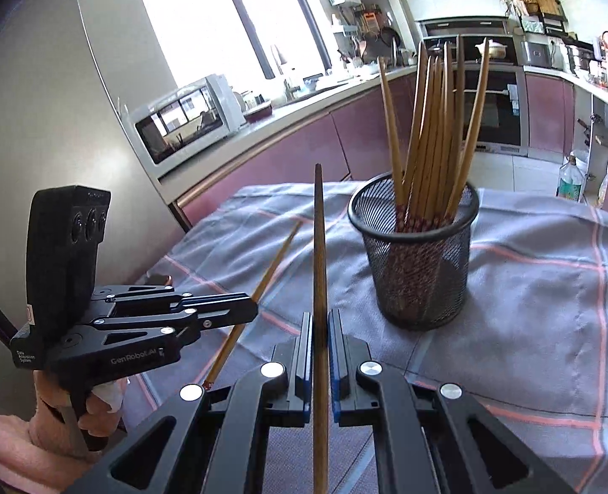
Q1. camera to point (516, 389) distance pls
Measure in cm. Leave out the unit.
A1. 11

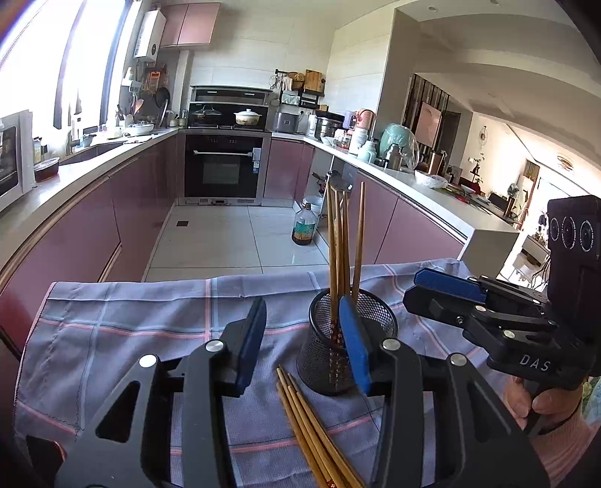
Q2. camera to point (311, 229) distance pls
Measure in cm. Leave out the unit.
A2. 188

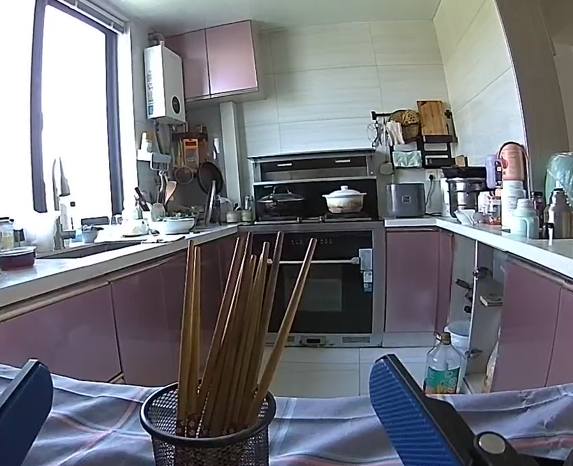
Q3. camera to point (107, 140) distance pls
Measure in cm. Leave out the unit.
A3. 230

